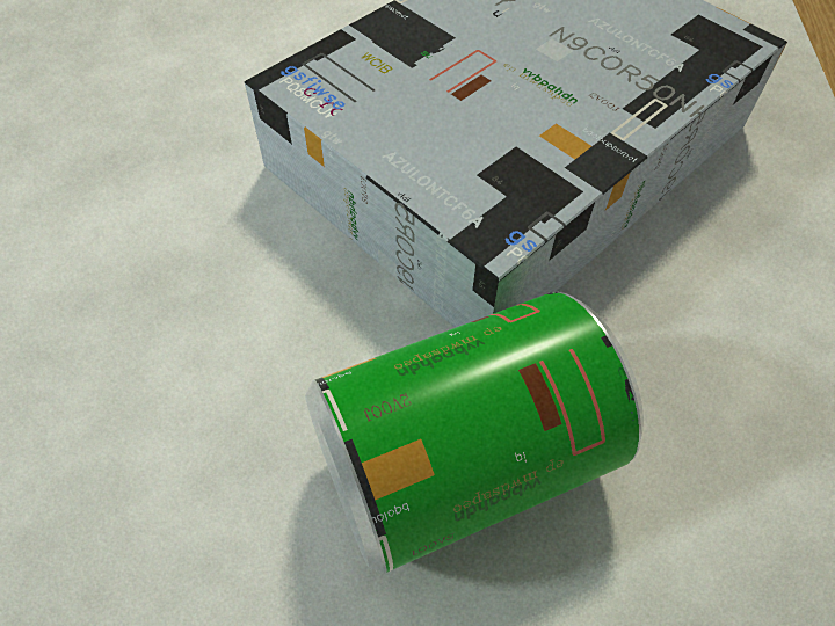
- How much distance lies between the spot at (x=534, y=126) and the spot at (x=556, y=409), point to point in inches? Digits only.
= 6
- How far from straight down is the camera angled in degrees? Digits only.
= 34
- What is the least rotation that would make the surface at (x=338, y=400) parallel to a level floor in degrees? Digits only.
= 20
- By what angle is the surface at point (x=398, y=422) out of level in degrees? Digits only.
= 5
